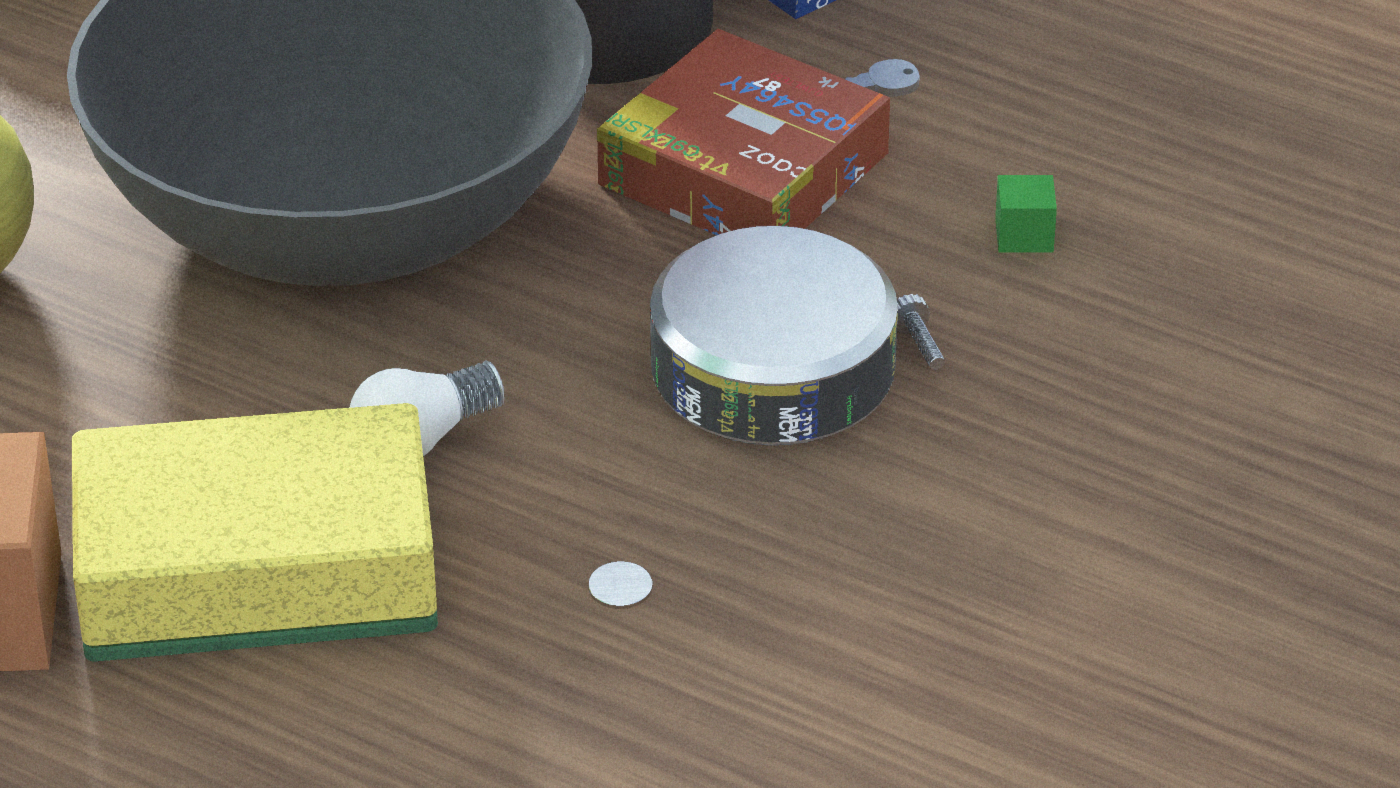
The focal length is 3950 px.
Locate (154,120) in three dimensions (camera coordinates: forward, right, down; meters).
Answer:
(1.447, -0.200, -0.100)

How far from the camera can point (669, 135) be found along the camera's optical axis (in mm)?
1437

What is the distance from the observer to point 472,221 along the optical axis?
1.36 m

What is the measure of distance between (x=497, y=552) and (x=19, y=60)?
1.119 ft

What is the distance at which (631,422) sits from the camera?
53.41 inches

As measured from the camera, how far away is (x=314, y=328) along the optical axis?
1.40 meters

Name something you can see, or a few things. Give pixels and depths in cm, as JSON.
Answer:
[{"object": "bolt", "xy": [915, 326], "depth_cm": 138.1}, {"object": "key", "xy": [889, 78], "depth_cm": 150.3}]

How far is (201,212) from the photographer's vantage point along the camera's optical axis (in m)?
1.34

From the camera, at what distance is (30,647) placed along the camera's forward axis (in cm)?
125.6

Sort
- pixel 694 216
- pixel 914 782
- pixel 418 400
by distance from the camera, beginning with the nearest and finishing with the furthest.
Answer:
pixel 914 782
pixel 418 400
pixel 694 216

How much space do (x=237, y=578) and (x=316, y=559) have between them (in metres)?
0.03

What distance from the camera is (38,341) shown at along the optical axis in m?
1.39

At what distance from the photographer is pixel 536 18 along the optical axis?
4.763 feet

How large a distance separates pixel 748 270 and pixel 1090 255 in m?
0.14

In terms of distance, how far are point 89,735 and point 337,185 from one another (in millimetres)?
286

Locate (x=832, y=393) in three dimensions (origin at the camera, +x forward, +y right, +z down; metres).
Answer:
(1.333, 0.045, 0.000)

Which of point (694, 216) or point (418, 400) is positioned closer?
point (418, 400)

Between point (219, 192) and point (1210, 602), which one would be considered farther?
point (219, 192)
